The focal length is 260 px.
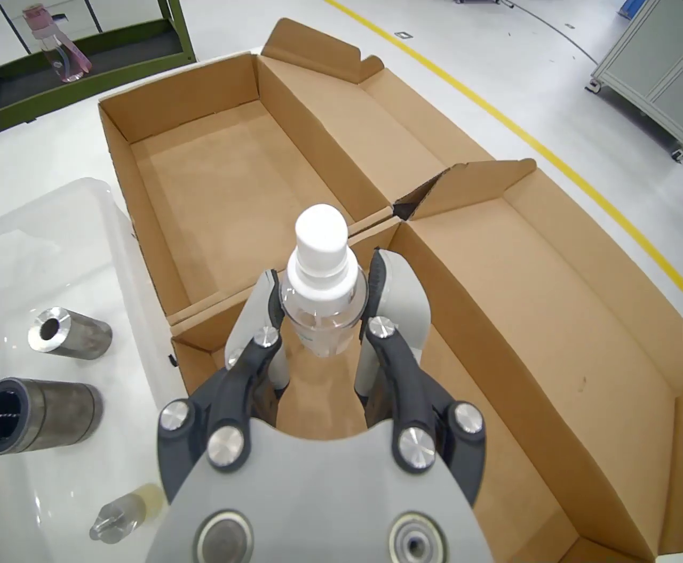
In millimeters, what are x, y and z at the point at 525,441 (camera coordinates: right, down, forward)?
(164, 148, 206)

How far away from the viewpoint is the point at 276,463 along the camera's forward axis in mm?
55

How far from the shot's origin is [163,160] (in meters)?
0.329

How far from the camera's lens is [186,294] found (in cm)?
25.5

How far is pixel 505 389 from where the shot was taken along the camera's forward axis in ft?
0.678

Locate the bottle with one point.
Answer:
(322, 288)

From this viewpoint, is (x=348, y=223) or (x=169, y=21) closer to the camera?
(x=348, y=223)

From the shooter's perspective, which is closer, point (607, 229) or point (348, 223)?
point (348, 223)

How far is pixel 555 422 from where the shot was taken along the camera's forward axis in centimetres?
17.3

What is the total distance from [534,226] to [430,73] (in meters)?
1.718

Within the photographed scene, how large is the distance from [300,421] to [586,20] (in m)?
4.541

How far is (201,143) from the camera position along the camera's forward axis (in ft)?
1.133

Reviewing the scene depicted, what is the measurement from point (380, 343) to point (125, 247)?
19.1 cm

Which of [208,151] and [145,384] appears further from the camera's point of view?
[208,151]

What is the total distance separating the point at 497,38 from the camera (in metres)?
1.849

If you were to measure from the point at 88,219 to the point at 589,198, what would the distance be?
176.5 centimetres

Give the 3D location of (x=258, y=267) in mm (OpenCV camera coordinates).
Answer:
(-83, -3, 273)

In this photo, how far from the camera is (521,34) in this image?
1.938 m
